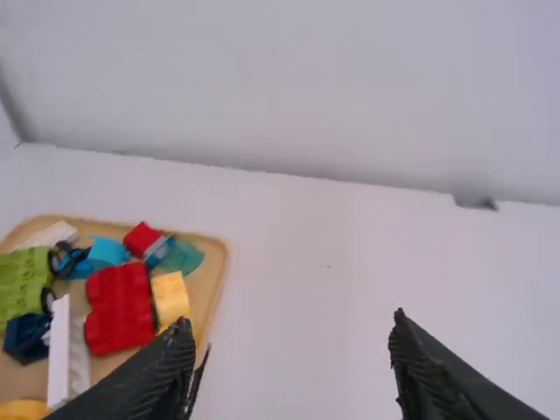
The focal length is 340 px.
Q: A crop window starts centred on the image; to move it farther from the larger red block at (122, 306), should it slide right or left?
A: right
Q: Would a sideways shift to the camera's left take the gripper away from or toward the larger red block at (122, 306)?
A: toward
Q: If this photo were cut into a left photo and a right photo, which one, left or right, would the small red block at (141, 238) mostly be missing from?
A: right
